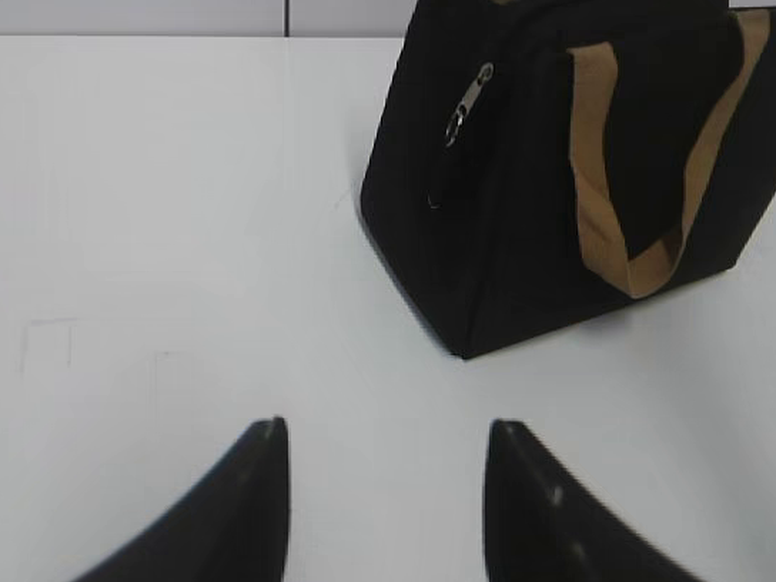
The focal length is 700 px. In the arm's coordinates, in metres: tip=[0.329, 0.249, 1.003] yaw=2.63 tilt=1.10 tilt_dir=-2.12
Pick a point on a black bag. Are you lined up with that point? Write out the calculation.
Black bag: at (545, 176)
Going straight down, the gripper lands: below the image
Gap right in the image ≈ 0.084 m
Gap up in the image ≈ 0.211 m
Image right, in the arm's axes = (cos(yaw), sin(yaw)) = (cos(2.63), sin(2.63)) = (-0.872, 0.490)
Image up, in the arm's axes = (-sin(yaw), cos(yaw)) = (-0.490, -0.872)
Move = gap right * image right + gap up * image up = 0.084 * (-0.872, 0.490) + 0.211 * (-0.490, -0.872) = (-0.177, -0.143) m
Target = tip + move = (0.329, 0.249) + (-0.177, -0.143) = (0.152, 0.106) m
Distance to move = sqrt((-0.177)^2 + (-0.143)^2) = 0.228 m
Lined up (within 0.02 m)? 0.228 >= 0.02, so no
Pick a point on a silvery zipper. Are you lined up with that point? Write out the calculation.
Silvery zipper: at (470, 104)
Going straight down, the gripper lands: below the image
Gap right in the image ≈ 0.047 m
Gap up in the image ≈ 0.242 m
Image right, in the arm's axes = (cos(yaw), sin(yaw)) = (cos(2.63), sin(2.63)) = (-0.872, 0.490)
Image up, in the arm's axes = (-sin(yaw), cos(yaw)) = (-0.490, -0.872)
Move = gap right * image right + gap up * image up = 0.047 * (-0.872, 0.490) + 0.242 * (-0.490, -0.872) = (-0.160, -0.188) m
Target = tip + move = (0.329, 0.249) + (-0.160, -0.188) = (0.169, 0.061) m
Distance to move = sqrt((-0.160)^2 + (-0.188)^2) = 0.247 m
Lined up (within 0.02 m)? 0.247 >= 0.02, so no
